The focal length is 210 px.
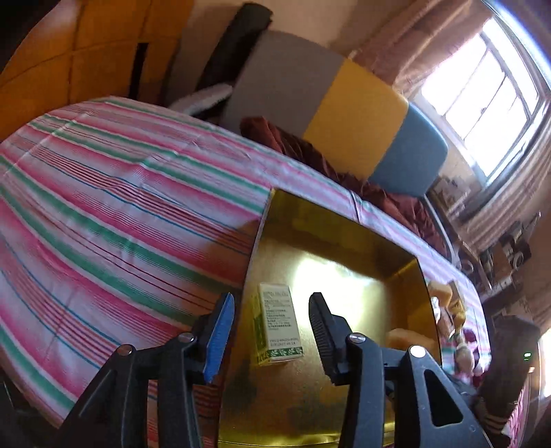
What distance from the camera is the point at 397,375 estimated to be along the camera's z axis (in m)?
0.06

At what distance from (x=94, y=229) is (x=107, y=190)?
66 mm

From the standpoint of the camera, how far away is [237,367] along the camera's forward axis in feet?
0.54

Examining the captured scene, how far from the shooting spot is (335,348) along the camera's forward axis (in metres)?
0.07

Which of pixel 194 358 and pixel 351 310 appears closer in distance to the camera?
pixel 194 358

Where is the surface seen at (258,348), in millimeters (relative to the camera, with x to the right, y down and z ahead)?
(-11, 94, 169)

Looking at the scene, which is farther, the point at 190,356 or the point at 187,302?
the point at 187,302

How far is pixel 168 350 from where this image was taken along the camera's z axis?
6.6 cm

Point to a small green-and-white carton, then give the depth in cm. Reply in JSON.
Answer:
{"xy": [277, 327], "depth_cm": 16.3}

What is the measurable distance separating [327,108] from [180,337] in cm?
94.7

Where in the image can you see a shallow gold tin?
[262, 234]

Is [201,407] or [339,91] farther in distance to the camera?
[339,91]

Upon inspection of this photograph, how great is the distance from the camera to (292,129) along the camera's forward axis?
829mm

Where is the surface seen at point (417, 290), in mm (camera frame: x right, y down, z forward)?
(229, 78, 269)

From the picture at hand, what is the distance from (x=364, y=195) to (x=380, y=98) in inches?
24.34

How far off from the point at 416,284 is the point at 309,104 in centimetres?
80.5

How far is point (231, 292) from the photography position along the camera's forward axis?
0.691 ft

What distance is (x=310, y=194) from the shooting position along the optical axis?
1.250ft

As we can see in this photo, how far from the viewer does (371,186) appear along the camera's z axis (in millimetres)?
486
